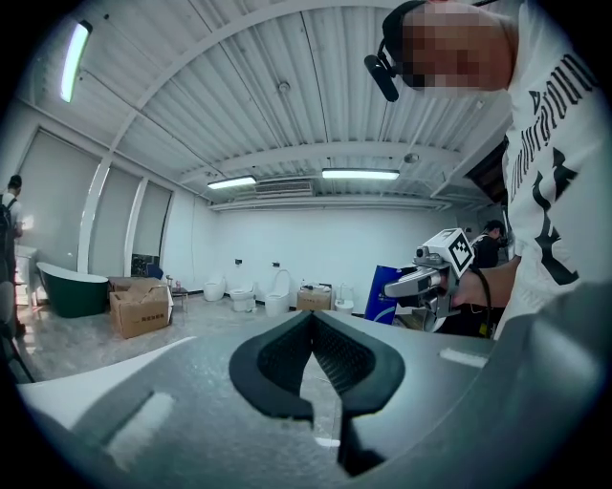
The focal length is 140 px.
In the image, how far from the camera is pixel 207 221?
12.313 ft

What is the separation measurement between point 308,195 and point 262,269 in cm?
213.6

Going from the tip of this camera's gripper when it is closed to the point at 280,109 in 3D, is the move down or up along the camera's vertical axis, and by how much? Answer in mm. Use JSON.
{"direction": "up", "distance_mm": 1635}

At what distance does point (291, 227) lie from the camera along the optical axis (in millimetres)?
3571

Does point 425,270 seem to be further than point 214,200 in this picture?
No

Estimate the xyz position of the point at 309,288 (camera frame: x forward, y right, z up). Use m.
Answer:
(2.916, 0.021, -0.953)

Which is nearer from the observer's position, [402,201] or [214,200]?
[402,201]

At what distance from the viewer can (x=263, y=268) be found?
11.645 ft

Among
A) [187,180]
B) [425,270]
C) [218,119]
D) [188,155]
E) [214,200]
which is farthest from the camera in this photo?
[214,200]

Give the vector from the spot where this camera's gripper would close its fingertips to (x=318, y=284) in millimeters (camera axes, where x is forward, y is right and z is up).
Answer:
(3097, 232, -883)

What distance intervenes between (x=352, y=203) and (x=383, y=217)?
84.1cm

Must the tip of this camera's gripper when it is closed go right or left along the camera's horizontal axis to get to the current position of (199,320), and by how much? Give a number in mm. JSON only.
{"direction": "left", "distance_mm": 1918}

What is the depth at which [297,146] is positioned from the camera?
195.0cm

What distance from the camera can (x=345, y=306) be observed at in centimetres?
255.6

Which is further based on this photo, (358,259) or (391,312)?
(358,259)

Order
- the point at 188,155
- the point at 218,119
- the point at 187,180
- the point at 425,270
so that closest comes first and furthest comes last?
the point at 425,270 → the point at 218,119 → the point at 188,155 → the point at 187,180

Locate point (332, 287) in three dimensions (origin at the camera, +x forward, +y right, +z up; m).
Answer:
(3.162, 0.540, -0.995)

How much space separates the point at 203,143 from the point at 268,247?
262.5 cm

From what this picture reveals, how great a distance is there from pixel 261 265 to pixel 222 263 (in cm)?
131.0

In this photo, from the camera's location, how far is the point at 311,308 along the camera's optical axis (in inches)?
94.72

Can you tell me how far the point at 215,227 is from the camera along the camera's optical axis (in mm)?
4021

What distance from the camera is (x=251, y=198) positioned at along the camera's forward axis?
11.506 feet

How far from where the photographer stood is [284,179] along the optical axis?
2.54 m

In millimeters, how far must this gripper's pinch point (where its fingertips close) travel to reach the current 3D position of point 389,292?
156

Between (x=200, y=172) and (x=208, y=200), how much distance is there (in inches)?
60.57

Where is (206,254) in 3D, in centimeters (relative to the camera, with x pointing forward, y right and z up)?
(370.2, -297.2, -33.6)

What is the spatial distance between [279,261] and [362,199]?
238.1 centimetres
